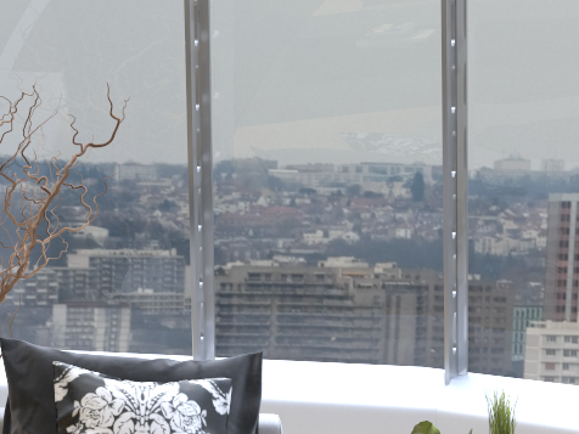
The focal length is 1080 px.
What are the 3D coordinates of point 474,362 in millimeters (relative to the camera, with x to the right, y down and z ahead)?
(927, 732, 5432)

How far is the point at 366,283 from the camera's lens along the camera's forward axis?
214 inches

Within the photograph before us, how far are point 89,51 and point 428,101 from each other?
1.63 m

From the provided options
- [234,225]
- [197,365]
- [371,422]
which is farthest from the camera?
[234,225]

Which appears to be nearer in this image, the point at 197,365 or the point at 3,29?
the point at 197,365

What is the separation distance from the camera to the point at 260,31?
5129 mm

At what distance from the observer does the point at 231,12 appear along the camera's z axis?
16.8 feet

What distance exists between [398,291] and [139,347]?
1.39 metres

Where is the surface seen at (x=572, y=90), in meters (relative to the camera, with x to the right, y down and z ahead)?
(1.21, -0.54, 4.79)

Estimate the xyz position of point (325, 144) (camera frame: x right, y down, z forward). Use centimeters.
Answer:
(17, -35, 525)

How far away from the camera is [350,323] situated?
18.0 feet

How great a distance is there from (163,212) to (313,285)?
2.75ft

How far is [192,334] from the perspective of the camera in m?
5.28

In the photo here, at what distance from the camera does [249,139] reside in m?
5.28

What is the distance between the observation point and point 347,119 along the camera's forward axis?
521 centimetres

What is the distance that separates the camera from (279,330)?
5.54 metres

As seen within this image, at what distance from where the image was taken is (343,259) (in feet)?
17.7

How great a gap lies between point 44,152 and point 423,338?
2.13 metres

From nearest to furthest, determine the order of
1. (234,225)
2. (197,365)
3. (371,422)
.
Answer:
1. (197,365)
2. (371,422)
3. (234,225)

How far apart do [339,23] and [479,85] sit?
2.29ft

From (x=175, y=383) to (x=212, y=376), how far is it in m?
0.23

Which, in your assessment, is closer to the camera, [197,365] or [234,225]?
[197,365]
